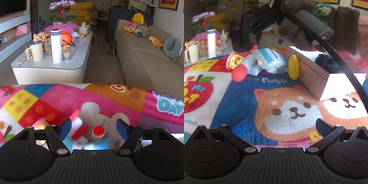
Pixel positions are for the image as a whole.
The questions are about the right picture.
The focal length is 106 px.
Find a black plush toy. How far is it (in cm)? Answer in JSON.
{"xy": [327, 63], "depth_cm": 28.1}
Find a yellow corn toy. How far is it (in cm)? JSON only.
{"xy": [294, 68], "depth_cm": 26.5}
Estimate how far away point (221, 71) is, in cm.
26.9
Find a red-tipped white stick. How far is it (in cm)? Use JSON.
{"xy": [241, 69], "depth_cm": 20.1}
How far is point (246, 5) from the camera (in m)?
1.84
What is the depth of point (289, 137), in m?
0.15
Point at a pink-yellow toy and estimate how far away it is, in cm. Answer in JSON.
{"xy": [233, 62], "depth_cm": 25.7}
